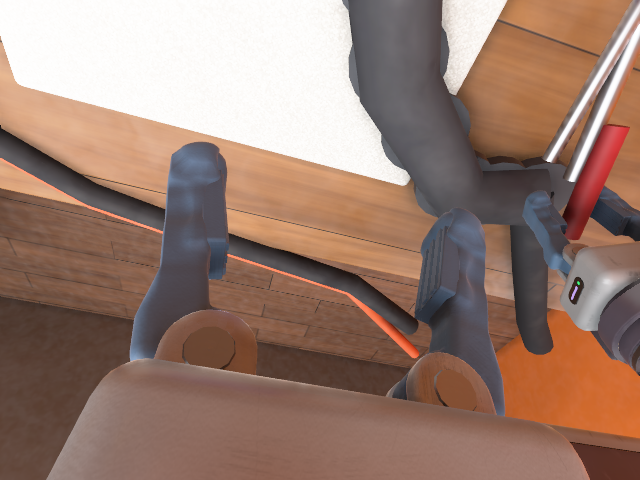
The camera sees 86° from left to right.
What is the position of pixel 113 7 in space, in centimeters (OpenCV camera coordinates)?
(-14.9, -16.8, 24.9)

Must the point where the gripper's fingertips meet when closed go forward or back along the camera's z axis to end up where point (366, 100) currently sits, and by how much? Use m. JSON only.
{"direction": "forward", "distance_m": 0.150}

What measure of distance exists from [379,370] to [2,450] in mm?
1770

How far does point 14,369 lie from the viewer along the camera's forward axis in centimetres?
158.3

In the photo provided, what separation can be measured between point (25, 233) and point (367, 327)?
1.627 metres

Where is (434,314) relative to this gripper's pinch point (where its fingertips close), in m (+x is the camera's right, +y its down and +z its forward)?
(0.029, 0.035, -0.023)

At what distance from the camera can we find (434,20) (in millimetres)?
229

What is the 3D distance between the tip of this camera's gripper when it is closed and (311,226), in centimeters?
28.1

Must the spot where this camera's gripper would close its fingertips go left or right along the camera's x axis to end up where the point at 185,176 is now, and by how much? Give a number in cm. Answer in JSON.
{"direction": "left", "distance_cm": 4.2}

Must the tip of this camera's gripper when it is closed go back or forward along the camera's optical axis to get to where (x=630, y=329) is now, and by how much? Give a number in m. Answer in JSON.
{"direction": "forward", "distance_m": 0.047}

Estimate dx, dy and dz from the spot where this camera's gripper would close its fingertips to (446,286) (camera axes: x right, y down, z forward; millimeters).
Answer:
(30, 27, -28)

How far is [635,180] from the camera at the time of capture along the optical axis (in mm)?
343

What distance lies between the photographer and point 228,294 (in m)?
1.696

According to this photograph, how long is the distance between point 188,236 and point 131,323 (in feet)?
6.882

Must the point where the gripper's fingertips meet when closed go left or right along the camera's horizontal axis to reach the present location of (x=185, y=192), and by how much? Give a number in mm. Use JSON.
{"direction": "left", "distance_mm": 41}

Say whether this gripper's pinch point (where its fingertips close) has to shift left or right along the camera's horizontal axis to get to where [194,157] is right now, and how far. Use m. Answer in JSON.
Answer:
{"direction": "left", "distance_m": 0.040}

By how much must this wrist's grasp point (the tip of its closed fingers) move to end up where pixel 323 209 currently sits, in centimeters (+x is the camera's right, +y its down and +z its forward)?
(0.0, -2.0, 26.3)

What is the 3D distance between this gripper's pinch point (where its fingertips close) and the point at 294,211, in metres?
0.269

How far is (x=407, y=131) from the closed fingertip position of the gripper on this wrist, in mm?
180

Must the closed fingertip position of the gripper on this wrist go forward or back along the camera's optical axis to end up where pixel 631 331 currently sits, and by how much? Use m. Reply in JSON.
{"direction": "forward", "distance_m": 0.046}
